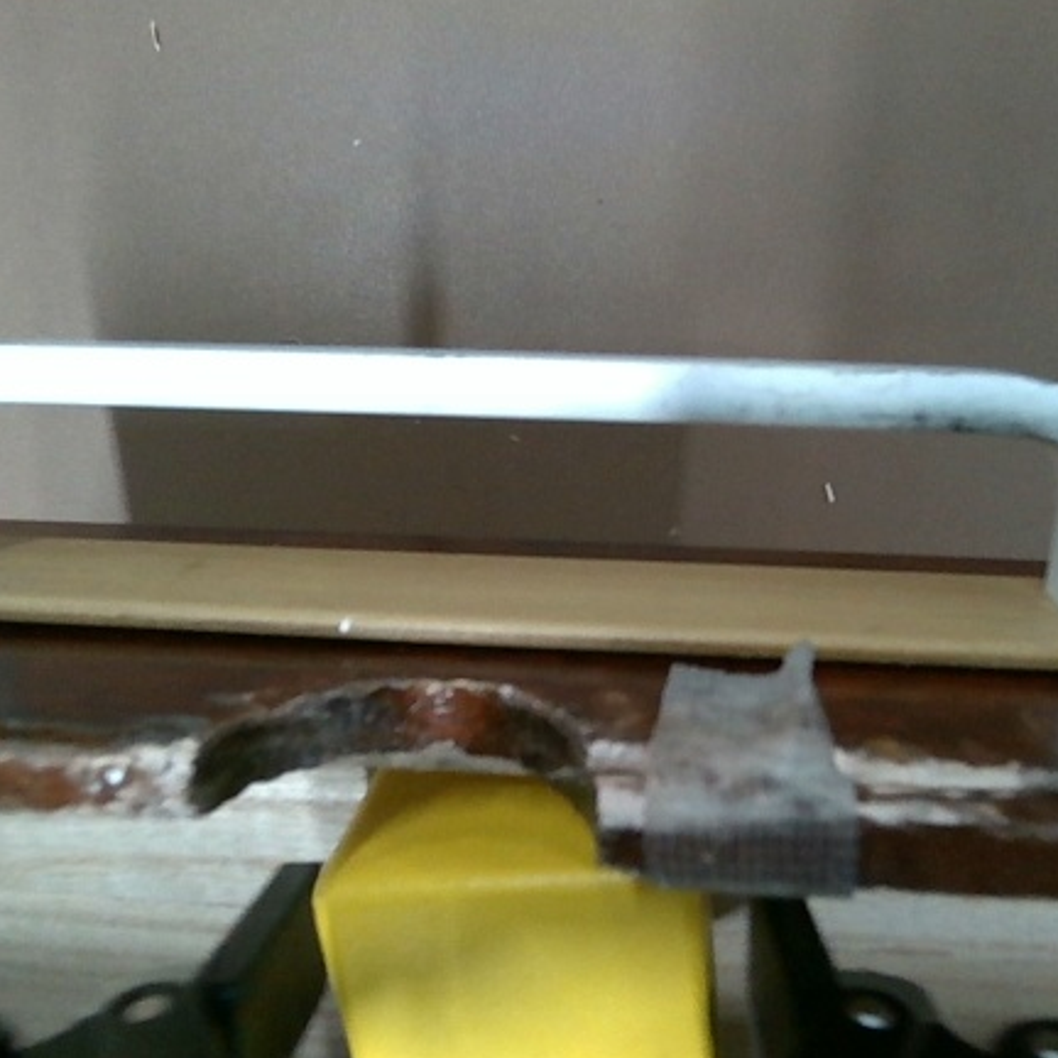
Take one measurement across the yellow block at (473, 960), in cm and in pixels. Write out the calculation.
Real size ≈ 5.0 cm
Endpoints: (326, 960), (709, 960)
Size in the image = 709 - 326 = 383 px
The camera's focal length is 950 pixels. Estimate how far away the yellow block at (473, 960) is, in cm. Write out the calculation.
Distance from the camera = focal length · real size / size in the image = 950 · 5.0 / 383 = 12.4 cm
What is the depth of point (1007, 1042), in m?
0.104
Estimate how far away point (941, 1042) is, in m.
0.110
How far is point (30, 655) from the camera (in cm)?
11.5
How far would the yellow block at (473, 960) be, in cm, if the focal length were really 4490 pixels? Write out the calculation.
Distance from the camera = focal length · real size / size in the image = 4490 · 5.0 / 383 = 58.6 cm
